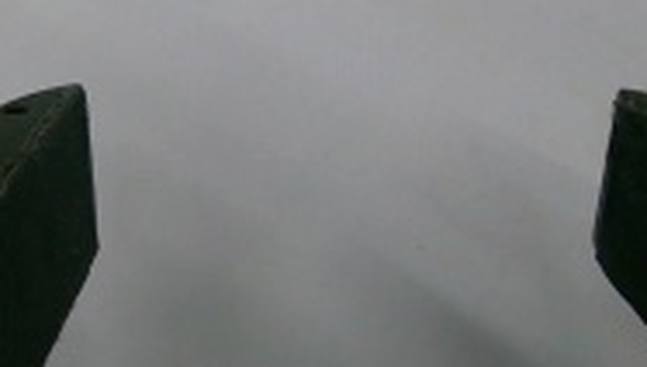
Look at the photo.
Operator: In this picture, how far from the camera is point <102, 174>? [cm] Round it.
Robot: 13 cm.
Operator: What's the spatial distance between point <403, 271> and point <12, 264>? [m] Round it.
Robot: 0.07 m.
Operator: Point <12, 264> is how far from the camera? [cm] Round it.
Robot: 7 cm.
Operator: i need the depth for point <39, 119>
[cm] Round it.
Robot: 8 cm.
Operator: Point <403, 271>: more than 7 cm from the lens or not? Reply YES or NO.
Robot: YES.
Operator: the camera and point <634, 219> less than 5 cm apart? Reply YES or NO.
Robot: NO.
